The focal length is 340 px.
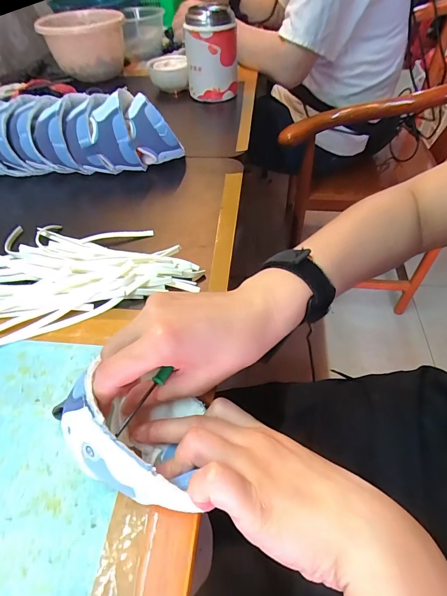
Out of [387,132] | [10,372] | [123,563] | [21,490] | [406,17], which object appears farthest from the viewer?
[387,132]

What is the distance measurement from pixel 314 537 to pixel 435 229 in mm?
271

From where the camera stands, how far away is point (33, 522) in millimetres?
209

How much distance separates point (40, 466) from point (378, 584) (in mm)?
211

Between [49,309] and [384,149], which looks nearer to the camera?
[49,309]

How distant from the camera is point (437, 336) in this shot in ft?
3.821

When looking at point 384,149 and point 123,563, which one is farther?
point 384,149

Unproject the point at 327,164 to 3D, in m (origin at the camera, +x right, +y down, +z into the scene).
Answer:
(0.300, -0.387, 0.971)

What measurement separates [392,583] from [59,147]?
1.704 feet

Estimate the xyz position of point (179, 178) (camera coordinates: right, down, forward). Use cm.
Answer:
(-6.5, -17.6, 49.5)

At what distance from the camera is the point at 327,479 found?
0.181m

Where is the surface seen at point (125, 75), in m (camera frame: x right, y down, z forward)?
(-0.243, -0.552, 0.839)

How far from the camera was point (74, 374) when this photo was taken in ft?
0.903

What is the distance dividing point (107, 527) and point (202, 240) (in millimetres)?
275

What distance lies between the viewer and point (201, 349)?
20.8cm

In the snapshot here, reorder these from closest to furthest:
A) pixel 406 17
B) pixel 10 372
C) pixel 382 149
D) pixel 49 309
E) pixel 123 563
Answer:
pixel 123 563 < pixel 10 372 < pixel 49 309 < pixel 406 17 < pixel 382 149

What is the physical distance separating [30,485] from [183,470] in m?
0.111

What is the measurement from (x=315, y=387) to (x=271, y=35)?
74.0 cm

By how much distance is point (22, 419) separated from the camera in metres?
0.252

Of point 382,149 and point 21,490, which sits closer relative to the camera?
point 21,490

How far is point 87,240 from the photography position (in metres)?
0.376

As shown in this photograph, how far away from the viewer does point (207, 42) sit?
0.588 meters

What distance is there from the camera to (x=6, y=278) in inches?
13.62
